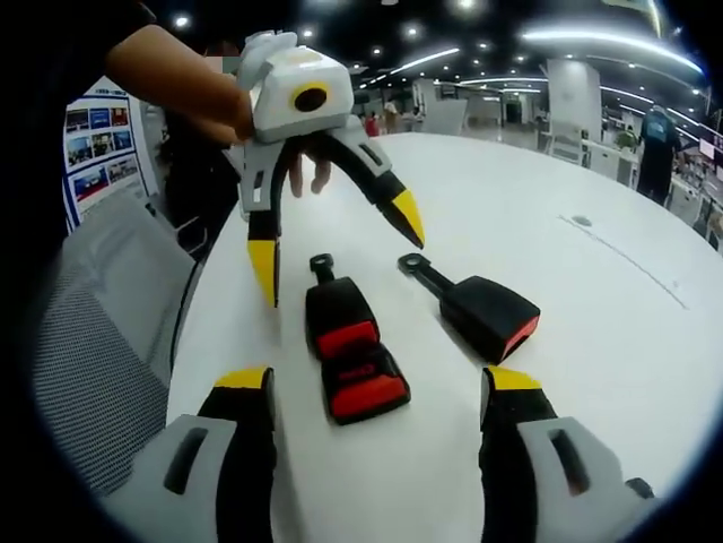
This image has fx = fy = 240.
Query: Which is at a greater distance from the camera, the spot at [519, 108] or the spot at [437, 187]?
Result: spot at [519, 108]
Query: Which is at a greater distance from the camera, the spot at [395, 388] or the spot at [495, 232]?
Result: spot at [495, 232]
Query: Which is at a greater distance from the camera, the spot at [288, 317] or the spot at [417, 180]?
Result: spot at [417, 180]
